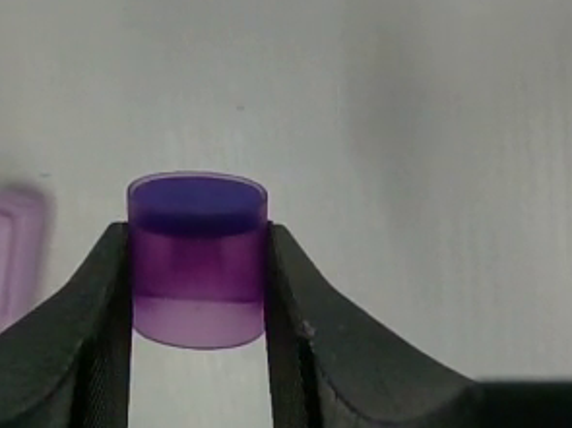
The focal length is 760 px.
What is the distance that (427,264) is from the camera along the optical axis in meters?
0.24

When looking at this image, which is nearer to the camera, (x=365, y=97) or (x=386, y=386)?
(x=386, y=386)

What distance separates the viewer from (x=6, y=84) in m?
0.25

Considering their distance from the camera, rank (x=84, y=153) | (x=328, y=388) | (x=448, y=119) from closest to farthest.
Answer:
(x=328, y=388)
(x=448, y=119)
(x=84, y=153)

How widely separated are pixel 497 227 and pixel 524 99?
0.04 metres

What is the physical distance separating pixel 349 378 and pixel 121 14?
0.619 ft

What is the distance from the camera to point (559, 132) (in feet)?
0.72

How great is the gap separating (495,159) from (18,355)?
0.17 m

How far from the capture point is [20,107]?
0.834 feet

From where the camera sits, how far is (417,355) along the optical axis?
0.292 ft

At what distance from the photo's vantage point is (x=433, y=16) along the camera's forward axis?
0.22m

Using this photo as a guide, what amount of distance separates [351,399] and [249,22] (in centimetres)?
17.7

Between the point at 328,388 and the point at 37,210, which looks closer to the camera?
the point at 328,388

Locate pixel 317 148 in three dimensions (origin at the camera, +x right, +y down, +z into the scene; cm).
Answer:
(0.9, -2.1, 23.6)

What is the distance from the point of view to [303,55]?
0.23 m

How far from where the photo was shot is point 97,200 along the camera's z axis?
25.5 cm

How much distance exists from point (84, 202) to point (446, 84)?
0.410ft

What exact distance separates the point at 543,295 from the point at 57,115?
0.16 metres

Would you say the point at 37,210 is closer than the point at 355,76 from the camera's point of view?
No

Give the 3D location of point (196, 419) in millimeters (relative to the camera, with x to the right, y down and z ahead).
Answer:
(-31, 70, 265)

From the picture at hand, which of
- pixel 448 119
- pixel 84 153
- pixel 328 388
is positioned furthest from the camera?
pixel 84 153

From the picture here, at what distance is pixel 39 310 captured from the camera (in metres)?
0.10

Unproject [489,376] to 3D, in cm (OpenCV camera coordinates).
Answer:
(6.0, 4.8, 24.0)
